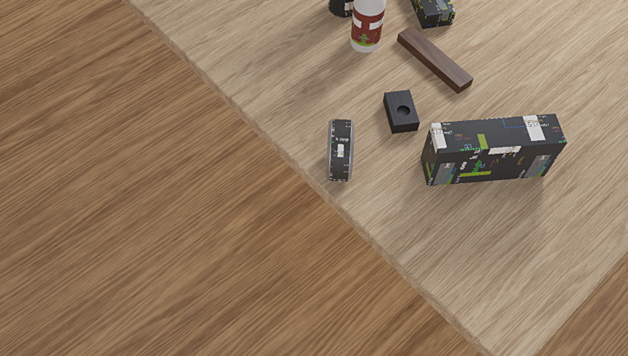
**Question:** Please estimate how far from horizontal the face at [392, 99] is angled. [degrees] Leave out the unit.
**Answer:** 0

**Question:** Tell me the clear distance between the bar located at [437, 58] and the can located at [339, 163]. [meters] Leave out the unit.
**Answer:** 0.195

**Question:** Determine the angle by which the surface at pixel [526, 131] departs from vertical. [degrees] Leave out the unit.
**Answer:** 90

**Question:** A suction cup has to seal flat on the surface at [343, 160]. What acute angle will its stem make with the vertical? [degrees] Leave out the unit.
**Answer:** 52

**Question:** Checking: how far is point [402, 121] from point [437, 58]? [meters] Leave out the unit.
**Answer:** 0.143

